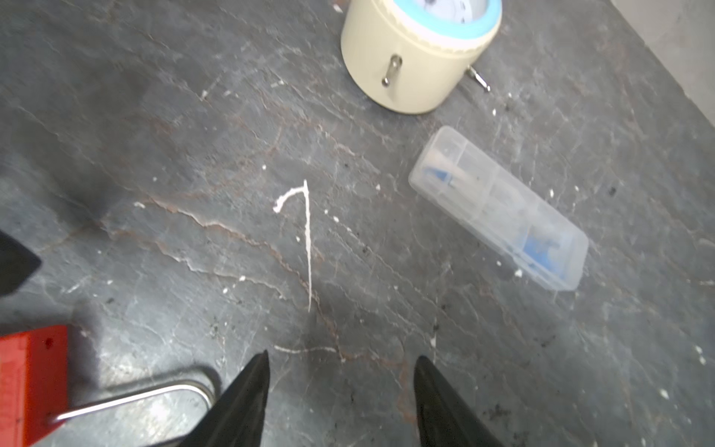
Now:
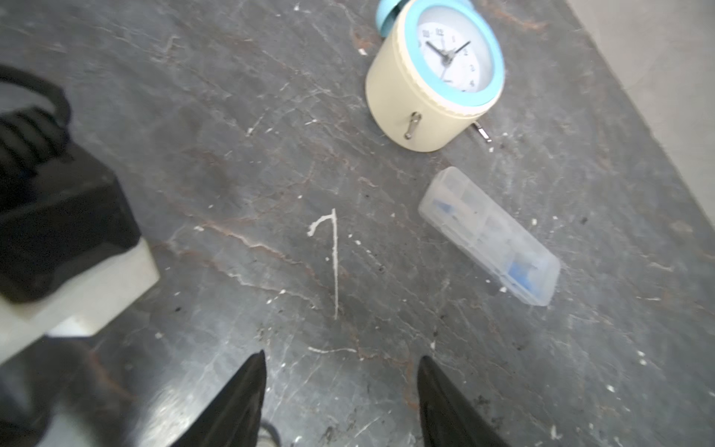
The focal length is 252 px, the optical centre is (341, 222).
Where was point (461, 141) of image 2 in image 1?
[457, 103]
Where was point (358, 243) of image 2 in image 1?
[336, 219]
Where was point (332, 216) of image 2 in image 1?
[303, 189]
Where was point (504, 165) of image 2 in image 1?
[511, 130]
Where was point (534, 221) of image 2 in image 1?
[551, 193]
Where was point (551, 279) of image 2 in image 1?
[578, 259]
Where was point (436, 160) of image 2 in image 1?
[428, 124]
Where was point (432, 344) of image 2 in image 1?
[433, 341]
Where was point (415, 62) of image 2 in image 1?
out of view
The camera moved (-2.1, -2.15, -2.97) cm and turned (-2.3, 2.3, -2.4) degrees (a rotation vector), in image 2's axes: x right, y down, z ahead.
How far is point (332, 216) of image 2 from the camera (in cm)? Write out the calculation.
Same point in image 1: (303, 189)
Lens distortion: small
Without the rotation = (303, 189) rotated by (2.3, -2.3, 2.4) degrees = (294, 177)
Parallax in y = 177 - 216 = -39 px
Pixels from centre = 177 - 222 = -45 px
Depth = (focal length * move down - pixels from centre * move ahead) / parallax = (252 * (-2.15) - (-45) * (-2.97)) / (-39) = (-541.8 - 133.65) / (-39) = -675.45 / (-39) = 17.3 cm
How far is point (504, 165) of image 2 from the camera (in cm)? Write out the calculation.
Same point in image 1: (511, 130)
Lens distortion: small
Without the rotation = (511, 130) rotated by (2.3, -2.3, 2.4) degrees = (503, 128)
Parallax in y = 128 - 165 = -37 px
Pixels from centre = 128 - 222 = -94 px
Depth = (focal length * move down - pixels from centre * move ahead) / parallax = (252 * (-2.15) - (-94) * (-2.97)) / (-37) = (-541.8 - 279.18) / (-37) = -820.98 / (-37) = 22.2 cm
